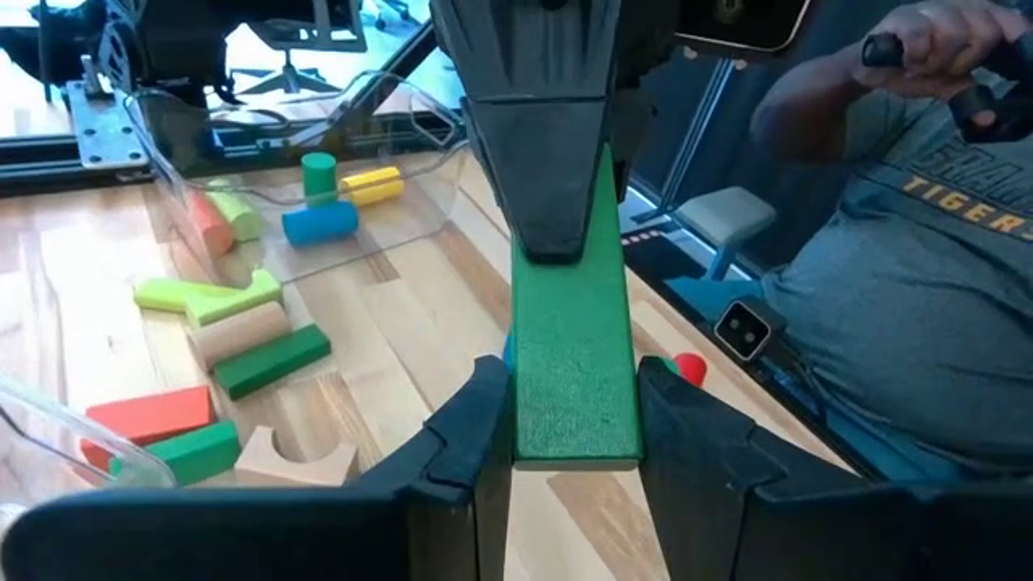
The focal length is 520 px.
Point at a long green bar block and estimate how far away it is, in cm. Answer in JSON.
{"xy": [578, 434], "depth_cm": 9.3}
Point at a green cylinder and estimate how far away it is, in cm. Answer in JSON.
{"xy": [317, 162], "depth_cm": 48.1}
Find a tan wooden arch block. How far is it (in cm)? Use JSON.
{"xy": [263, 468], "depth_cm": 29.0}
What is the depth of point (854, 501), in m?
0.043
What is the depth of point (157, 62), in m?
0.436
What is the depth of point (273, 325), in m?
0.375
